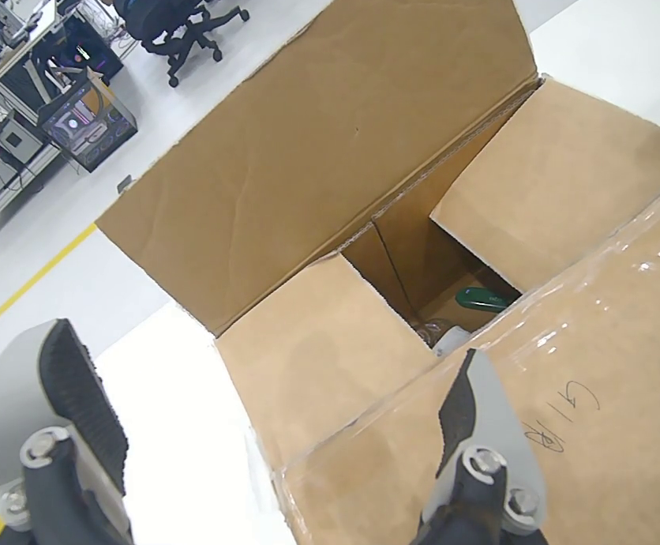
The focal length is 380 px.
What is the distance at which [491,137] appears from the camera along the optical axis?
12.41 inches

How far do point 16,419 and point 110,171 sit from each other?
2.786 m

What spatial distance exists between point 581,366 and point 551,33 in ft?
1.770

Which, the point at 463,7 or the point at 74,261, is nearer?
the point at 463,7

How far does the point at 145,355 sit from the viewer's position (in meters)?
0.531

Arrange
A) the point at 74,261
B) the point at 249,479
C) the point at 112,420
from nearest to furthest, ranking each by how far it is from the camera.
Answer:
the point at 112,420 → the point at 249,479 → the point at 74,261

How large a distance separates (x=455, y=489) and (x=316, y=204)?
9.20 inches

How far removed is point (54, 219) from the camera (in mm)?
2411

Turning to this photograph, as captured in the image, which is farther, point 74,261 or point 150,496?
point 74,261

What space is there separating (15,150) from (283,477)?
3506 millimetres

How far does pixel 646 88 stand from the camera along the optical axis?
46.3 centimetres

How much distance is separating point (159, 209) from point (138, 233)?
0.021 meters

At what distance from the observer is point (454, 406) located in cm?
10.7

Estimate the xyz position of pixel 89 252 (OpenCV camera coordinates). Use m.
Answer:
(-1.349, -0.132, 1.987)

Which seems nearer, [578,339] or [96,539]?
[96,539]

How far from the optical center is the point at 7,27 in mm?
2435

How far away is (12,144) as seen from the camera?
2582 millimetres

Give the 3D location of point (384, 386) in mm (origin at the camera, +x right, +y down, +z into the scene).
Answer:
(32, 66, 219)

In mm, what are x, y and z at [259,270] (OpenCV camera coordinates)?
(-53, -2, 285)

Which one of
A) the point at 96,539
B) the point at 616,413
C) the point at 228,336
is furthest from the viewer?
the point at 228,336

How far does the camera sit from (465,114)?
307 millimetres

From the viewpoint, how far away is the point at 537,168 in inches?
10.77

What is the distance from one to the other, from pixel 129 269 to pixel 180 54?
65.43 inches
